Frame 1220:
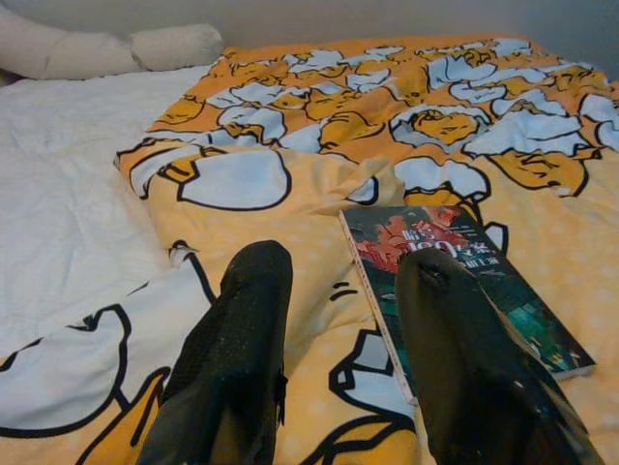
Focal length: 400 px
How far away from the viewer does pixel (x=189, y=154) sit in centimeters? 49.4 cm
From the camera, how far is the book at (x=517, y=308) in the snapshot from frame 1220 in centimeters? 32.0 cm
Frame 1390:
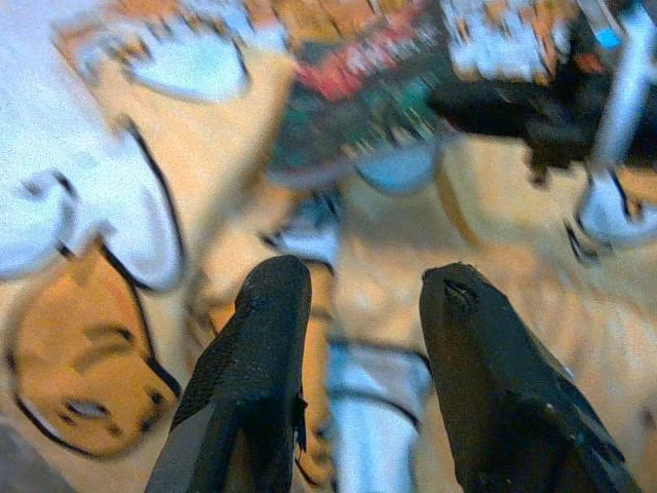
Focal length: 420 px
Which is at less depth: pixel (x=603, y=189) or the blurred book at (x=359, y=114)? the blurred book at (x=359, y=114)
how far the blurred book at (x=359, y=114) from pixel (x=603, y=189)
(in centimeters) 24.8 cm
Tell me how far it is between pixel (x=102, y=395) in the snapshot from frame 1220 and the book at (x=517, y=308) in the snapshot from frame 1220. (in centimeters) 32.3 cm
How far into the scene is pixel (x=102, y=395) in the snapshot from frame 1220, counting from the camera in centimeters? 27.5 cm
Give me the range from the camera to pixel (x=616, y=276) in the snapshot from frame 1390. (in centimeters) 32.5 cm
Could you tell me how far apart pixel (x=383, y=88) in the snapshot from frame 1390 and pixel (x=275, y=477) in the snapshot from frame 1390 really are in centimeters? 28.9 cm
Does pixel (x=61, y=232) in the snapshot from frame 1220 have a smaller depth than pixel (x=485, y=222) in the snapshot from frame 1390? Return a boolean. false
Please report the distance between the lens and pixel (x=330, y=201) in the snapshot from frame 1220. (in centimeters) 40.8 cm
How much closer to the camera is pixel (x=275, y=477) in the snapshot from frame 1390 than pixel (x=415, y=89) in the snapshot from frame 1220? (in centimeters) 71.8 cm
